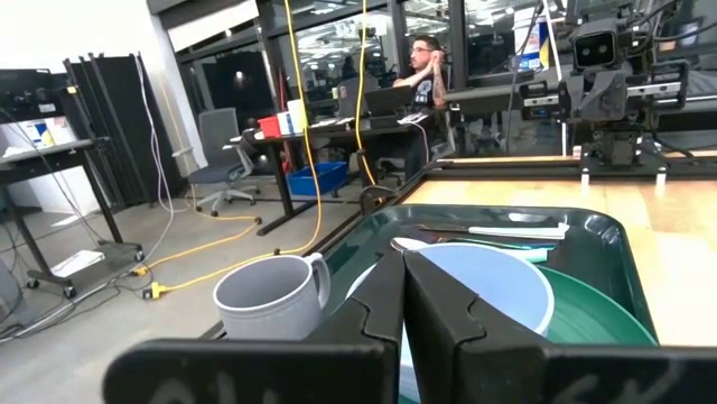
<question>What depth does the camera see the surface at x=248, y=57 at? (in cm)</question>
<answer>420.9 cm</answer>
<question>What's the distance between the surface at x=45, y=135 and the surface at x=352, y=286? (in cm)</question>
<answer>319.4 cm</answer>
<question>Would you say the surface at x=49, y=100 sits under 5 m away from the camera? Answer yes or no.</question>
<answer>yes</answer>
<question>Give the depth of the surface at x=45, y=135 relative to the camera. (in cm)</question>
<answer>259.3 cm</answer>
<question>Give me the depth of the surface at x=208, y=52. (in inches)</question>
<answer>174.8 in</answer>
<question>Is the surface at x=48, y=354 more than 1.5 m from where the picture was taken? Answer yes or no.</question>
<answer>yes</answer>
